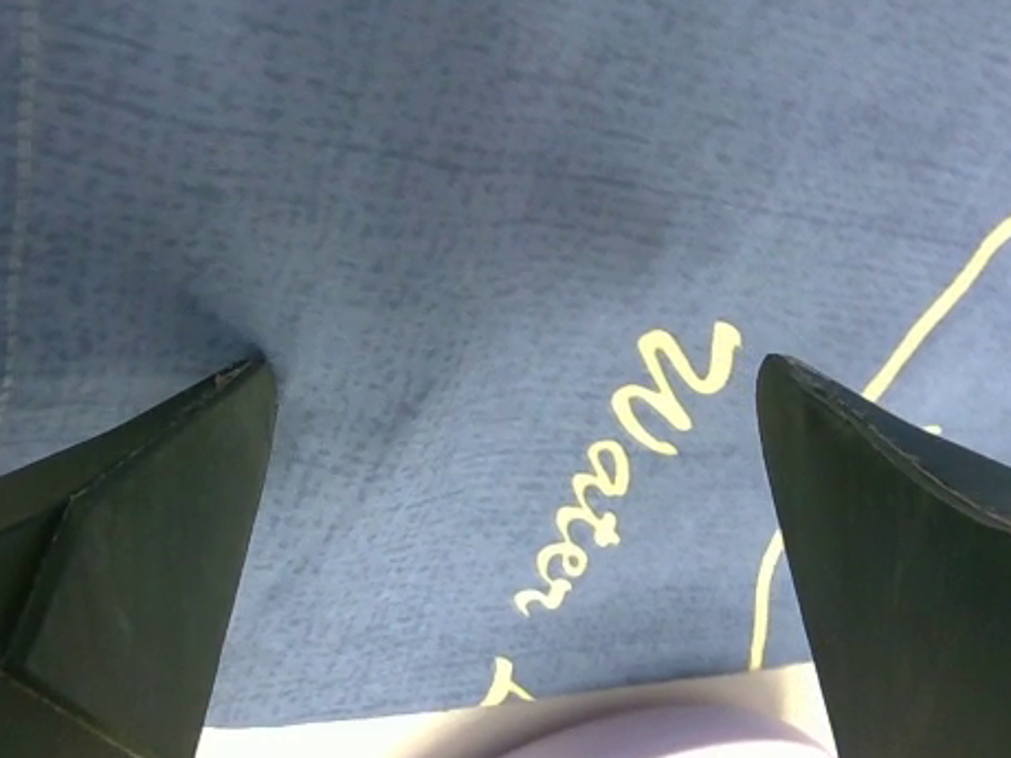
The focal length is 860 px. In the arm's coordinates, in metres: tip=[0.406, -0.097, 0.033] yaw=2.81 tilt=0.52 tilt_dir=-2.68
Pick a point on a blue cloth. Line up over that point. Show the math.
Blue cloth: at (438, 73)
Spot straight below the gripper: (484, 337)
Error right in the picture ≈ -0.007 m
Error up in the picture ≈ 0.052 m
Picture right, in the arm's axes = (cos(yaw), sin(yaw)) = (cos(2.81), sin(2.81)) = (-0.946, 0.326)
Picture up, in the arm's axes = (-sin(yaw), cos(yaw)) = (-0.326, -0.946)
Move = error right · picture right + error up · picture up = -0.007 · (-0.946, 0.326) + 0.052 · (-0.326, -0.946) = (-0.010, -0.051) m
Target = tip + move = (0.406, -0.097) + (-0.010, -0.051) = (0.396, -0.148) m
Distance to move = √((-0.010)² + (-0.051)²) = 0.052 m
Already lined up (within 0.02 m)? 0.052 ≥ 0.02, so no
